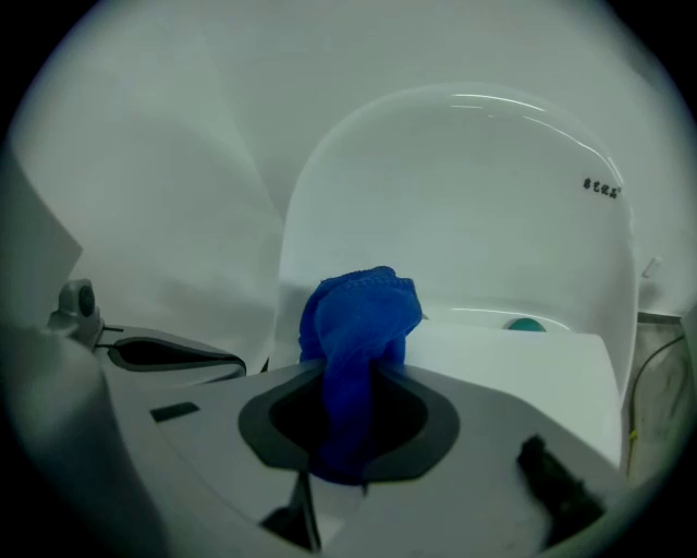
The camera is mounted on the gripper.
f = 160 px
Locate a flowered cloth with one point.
The camera can't see the flowered cloth from here.
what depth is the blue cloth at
approx. 9.0 centimetres
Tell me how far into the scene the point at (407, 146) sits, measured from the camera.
approx. 9.9 centimetres
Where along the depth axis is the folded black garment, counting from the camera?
I don't see a folded black garment.
